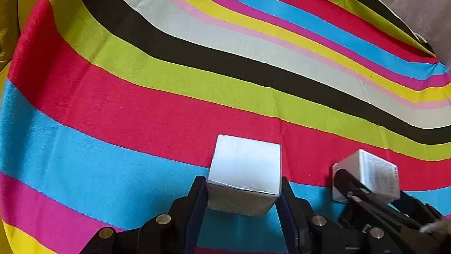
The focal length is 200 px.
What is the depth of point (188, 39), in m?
0.229
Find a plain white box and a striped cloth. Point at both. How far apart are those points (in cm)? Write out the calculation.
Plain white box: pixel (244, 178), depth ≈ 10.4 cm
Striped cloth: pixel (171, 33), depth ≈ 22.2 cm
Gap in the image plane ≈ 16.8 cm
Depth gap = 22.2 - 10.4 = 11.8 cm
Total distance = √(gap in the image plane² + depth gap²) = √(16.8² + 11.8²) = 20.5 cm
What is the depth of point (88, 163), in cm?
12.7
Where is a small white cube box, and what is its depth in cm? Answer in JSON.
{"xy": [375, 172], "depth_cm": 15.1}
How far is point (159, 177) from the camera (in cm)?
14.3
